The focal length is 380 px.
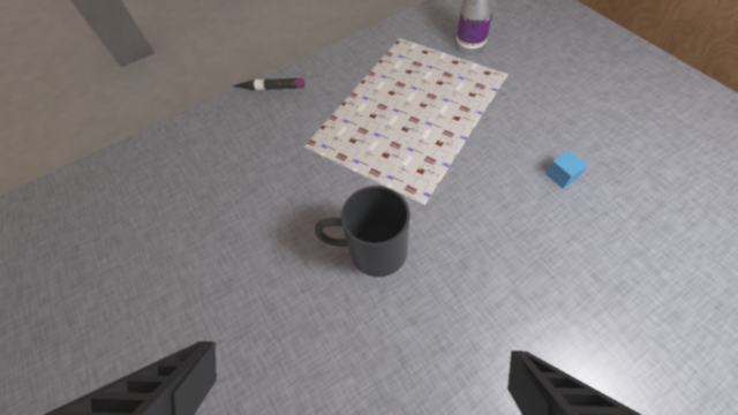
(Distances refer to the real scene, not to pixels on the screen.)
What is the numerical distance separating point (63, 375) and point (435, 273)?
447mm

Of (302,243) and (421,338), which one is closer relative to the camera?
(421,338)

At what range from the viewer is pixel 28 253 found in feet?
1.708

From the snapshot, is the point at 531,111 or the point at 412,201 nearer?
the point at 412,201

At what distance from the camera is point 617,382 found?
0.397m

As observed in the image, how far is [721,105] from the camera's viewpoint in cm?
57.7

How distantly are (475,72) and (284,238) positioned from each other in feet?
1.395

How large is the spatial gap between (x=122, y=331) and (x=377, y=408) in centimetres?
31.7

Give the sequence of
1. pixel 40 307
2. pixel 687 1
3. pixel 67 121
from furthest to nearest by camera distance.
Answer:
1. pixel 67 121
2. pixel 687 1
3. pixel 40 307

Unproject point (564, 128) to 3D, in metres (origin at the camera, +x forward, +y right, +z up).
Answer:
(0.573, 0.295, 0.119)

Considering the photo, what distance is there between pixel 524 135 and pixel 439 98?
0.145 meters

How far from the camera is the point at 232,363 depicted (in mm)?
430

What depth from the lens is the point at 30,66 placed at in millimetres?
1900

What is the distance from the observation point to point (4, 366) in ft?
1.459

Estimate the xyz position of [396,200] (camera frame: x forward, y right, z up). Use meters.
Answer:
(0.433, 0.031, 0.009)

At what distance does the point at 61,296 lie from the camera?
0.485m

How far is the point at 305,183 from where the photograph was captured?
551mm
